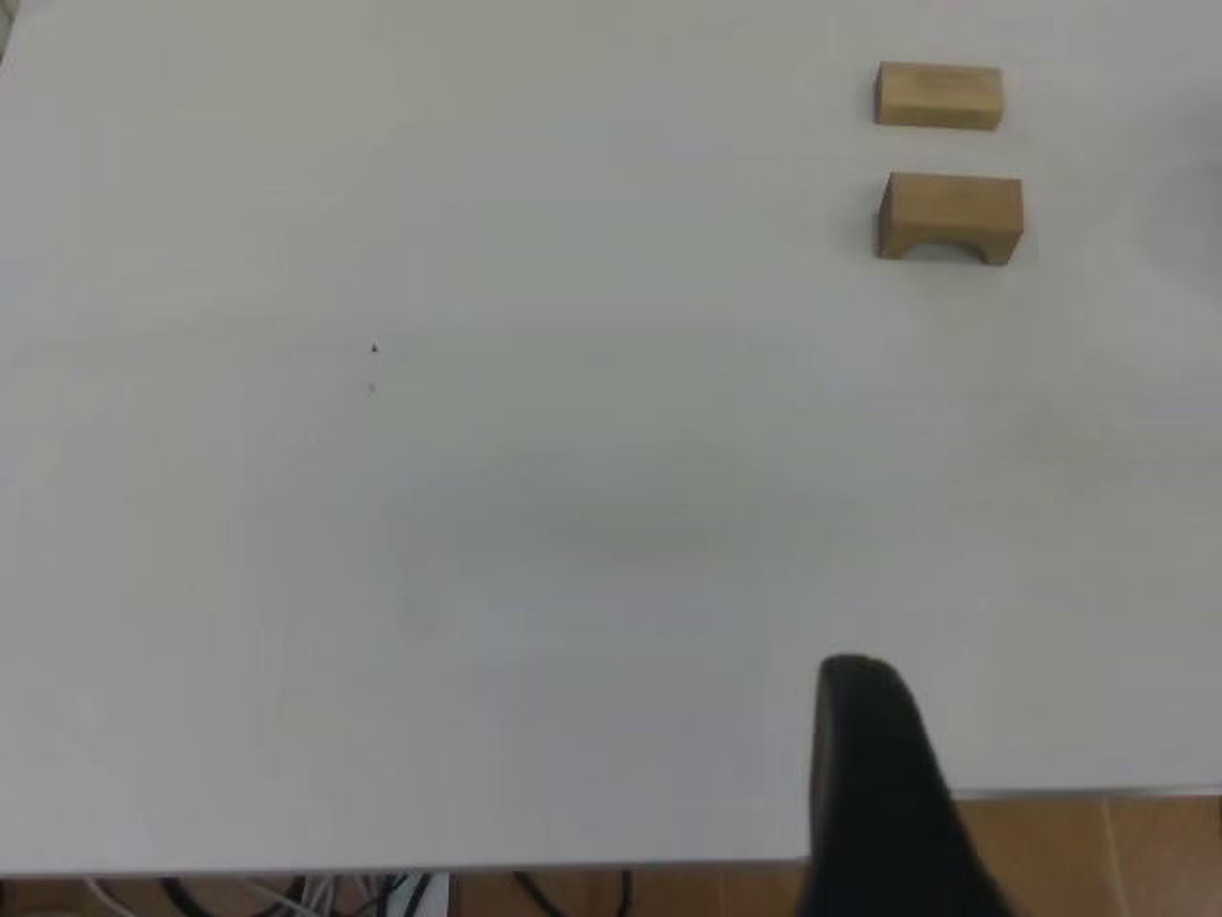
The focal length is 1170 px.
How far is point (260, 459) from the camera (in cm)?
51.1
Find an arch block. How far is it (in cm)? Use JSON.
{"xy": [951, 216], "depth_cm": 52.9}
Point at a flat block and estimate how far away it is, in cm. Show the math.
Pixel: (936, 96)
Edge pixels: (874, 91), (1002, 100)
Size in pixels = √((1002 - 874)² + (100 - 91)²) = 128 px
True size ≈ 6.1 cm
Distance from the camera = focal length · true size / size in pixels = 1170 · 6.1 / 128 = 55.8 cm
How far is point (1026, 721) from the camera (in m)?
0.461
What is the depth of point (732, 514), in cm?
49.8
